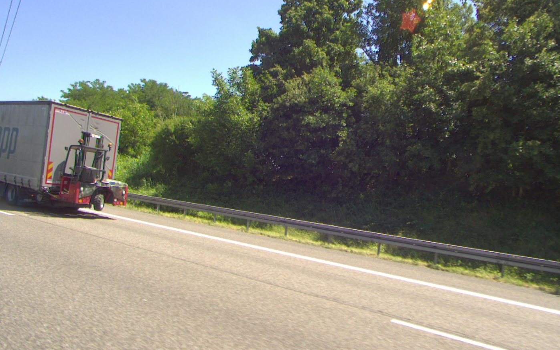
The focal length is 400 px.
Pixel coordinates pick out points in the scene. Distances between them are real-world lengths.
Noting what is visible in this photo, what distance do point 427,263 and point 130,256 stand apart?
9371mm

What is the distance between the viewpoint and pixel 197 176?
28082 mm

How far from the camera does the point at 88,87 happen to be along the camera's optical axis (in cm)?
6012

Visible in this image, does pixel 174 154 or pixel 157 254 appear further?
pixel 174 154

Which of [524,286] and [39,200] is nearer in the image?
[524,286]

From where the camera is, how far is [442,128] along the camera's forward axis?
18.1 meters

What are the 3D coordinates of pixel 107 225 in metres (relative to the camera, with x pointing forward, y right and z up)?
(12.89, -5.42, -1.55)

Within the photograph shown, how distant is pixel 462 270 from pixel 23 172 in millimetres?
15159

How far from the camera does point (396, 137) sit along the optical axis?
1928 cm

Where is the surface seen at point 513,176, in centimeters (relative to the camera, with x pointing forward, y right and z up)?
(1609, 987, -4)

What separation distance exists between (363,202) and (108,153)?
11632mm

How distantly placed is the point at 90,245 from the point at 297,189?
14584 millimetres

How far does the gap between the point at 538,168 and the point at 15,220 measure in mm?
18572

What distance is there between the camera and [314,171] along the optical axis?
20.6 metres

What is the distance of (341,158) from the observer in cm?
1938

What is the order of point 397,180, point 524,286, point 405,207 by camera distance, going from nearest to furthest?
1. point 524,286
2. point 405,207
3. point 397,180

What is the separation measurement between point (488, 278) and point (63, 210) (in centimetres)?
1525

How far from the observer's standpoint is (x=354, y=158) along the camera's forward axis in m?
19.6

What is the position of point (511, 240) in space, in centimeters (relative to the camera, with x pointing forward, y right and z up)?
(1494, 919, -248)

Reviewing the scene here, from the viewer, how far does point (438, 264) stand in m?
12.4

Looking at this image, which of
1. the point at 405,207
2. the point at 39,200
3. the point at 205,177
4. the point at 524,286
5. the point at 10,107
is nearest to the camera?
the point at 524,286

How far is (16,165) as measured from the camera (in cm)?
1487

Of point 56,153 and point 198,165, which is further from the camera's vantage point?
point 198,165
